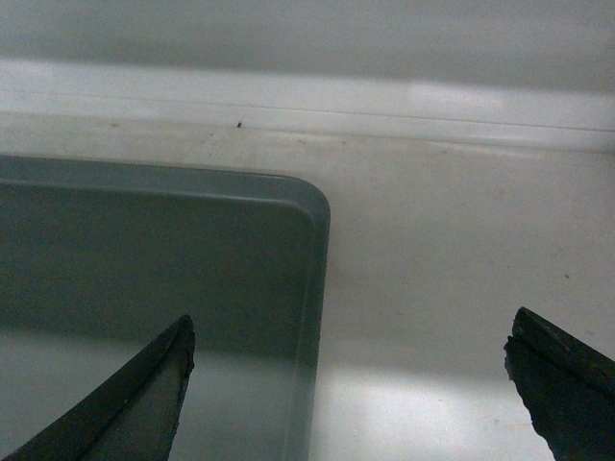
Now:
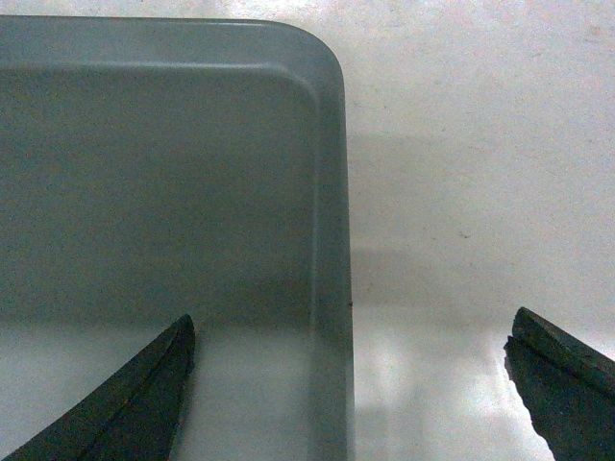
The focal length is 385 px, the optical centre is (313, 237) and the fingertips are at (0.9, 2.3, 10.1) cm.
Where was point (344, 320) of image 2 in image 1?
[313, 346]
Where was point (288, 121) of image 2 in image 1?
[294, 233]
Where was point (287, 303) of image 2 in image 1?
[278, 344]
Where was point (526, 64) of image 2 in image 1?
[454, 210]
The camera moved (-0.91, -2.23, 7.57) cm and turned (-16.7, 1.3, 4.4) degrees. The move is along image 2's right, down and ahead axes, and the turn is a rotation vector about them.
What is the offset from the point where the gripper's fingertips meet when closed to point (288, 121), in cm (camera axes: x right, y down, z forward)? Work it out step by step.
Match in image 1: (294, 233)
Lens distortion: small
With the camera's turn undone = (294, 233) rotated by (16.7, -1.3, -4.4) degrees = (279, 119)
Disparity in x = 279 − 288 = -9 px, too small to triangulate
Estimated depth ≈ 14.4 cm
Right of the camera = (x − centre x) × depth / focal length = (288 − 313) × 14.4 / 385 = -0.9 cm
Down from the camera = (y − centre y) × depth / focal length = (121 − 237) × 14.4 / 385 = -4.3 cm
From the fingertips = (right, down, depth) − fingertips = (-0.9, -4.3, 14.4) − (0.9, 2.3, 10.1) = (-1.8, -6.6, 4.3) cm
Would closing now pinch that exact spot? no
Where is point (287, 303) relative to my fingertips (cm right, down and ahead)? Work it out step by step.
Match in image 1: (278, 344)
Lens distortion: small
With the camera's turn undone = (278, 344) rotated by (16.7, -1.3, -4.4) degrees = (274, 232)
Disparity in y = 232 − 303 = -71 px
Pixels from centre = 232 − 237 = -5 px
Depth = (focal length × move down − pixels from centre × move ahead) / disparity = (385 × (-2.23) − (-5) × 7.57) / (-71) = (-858.55 − (-37.85)) / (-71) = -820.7 / (-71) = 11.6 cm
Right of the camera = (x − centre x) × depth / focal length = (287 − 313) × 11.6 / 385 = -0.8 cm
Down from the camera = (y − centre y) × depth / focal length = (303 − 237) × 11.6 / 385 = 2.0 cm
From the fingertips = (right, down, depth) − fingertips = (-0.8, 2.0, 11.6) − (0.9, 2.3, 10.1) = (-1.7, -0.3, 1.5) cm
Would closing now pinch that exact spot? maybe
